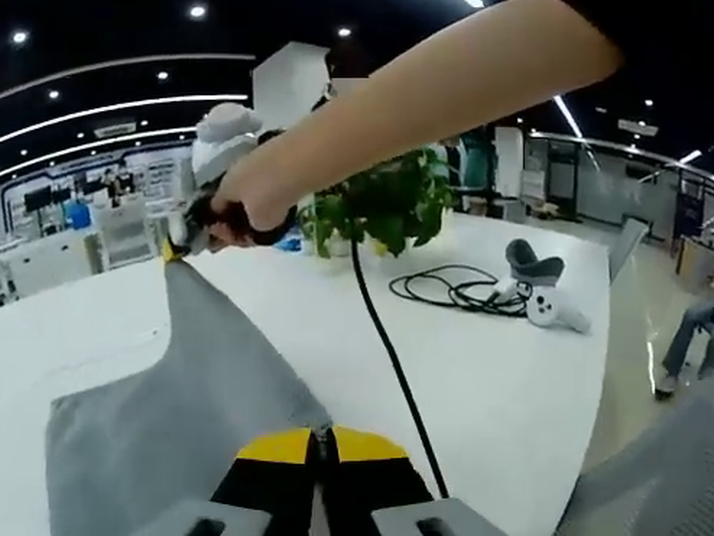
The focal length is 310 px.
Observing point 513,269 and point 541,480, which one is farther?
point 513,269

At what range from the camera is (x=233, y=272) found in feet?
2.48

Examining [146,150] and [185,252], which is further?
[146,150]

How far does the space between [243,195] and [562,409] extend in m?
0.42

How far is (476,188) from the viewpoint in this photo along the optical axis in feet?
5.69

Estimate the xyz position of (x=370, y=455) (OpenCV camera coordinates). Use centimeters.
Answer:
(0.5, 5.6, 8.0)

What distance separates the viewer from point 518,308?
1.779 ft

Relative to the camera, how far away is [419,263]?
82.2 cm

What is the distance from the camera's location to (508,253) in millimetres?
723

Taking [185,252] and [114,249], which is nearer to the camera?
[185,252]

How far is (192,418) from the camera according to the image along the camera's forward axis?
272mm

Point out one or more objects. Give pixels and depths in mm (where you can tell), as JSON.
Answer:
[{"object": "mesh chair", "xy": [662, 503]}, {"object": "black cable", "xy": [393, 354]}, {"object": "potted plant", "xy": [380, 205], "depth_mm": 655}, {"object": "white controller", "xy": [554, 311], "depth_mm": 466}, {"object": "coiled cord", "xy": [453, 288]}, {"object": "white table", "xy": [489, 387], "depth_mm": 342}]

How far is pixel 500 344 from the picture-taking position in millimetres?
435

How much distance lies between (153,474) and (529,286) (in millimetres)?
732

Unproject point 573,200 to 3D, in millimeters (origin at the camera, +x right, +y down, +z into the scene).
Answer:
(4550, -1494, 5150)

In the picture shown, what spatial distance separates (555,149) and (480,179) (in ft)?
17.30

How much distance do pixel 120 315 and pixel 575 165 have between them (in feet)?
23.30

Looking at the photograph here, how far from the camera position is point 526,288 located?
0.61 metres
